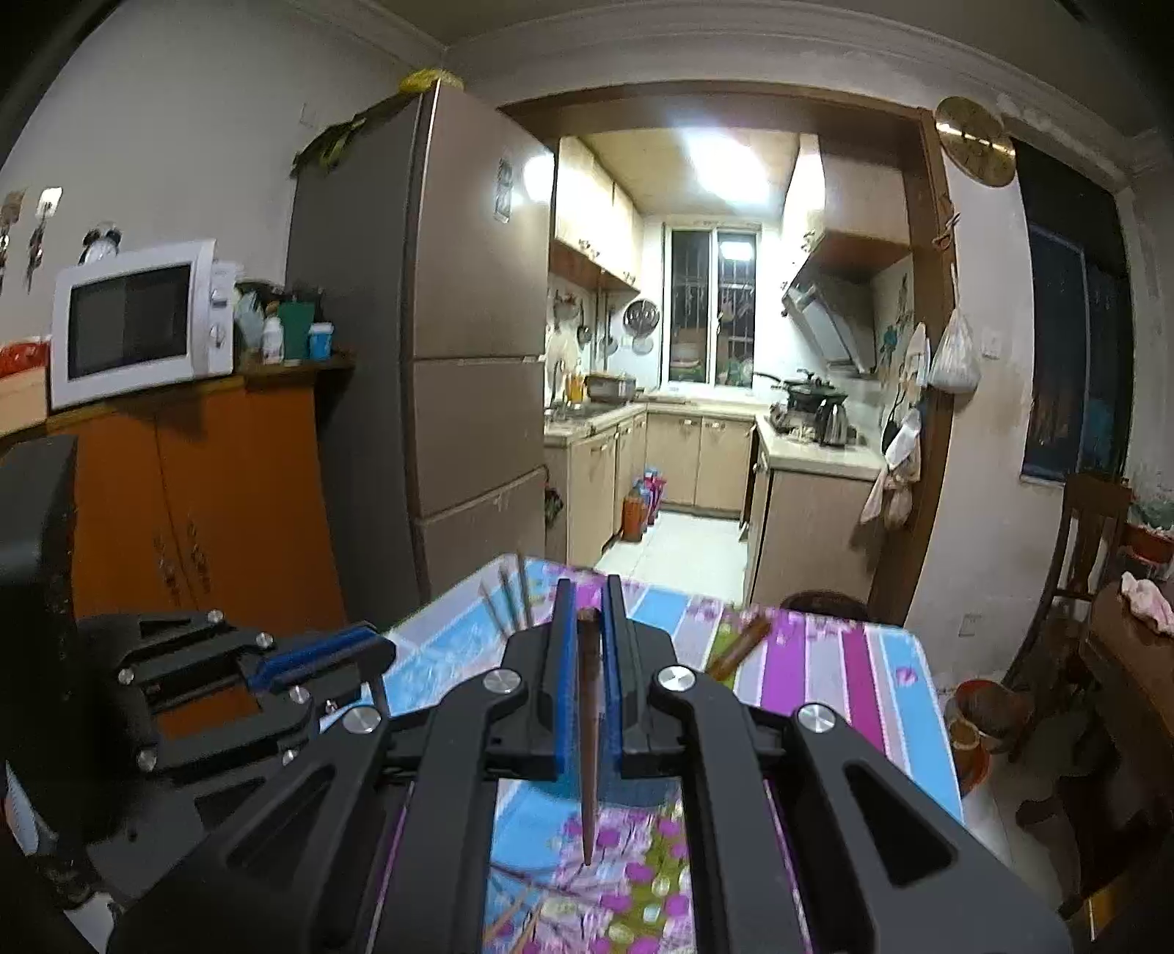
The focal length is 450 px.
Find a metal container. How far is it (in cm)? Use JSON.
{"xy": [613, 389], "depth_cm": 309.0}
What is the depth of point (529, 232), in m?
1.17
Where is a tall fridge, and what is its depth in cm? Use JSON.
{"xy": [422, 240], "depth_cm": 81.1}
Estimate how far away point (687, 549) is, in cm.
272.1
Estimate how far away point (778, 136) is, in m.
1.63
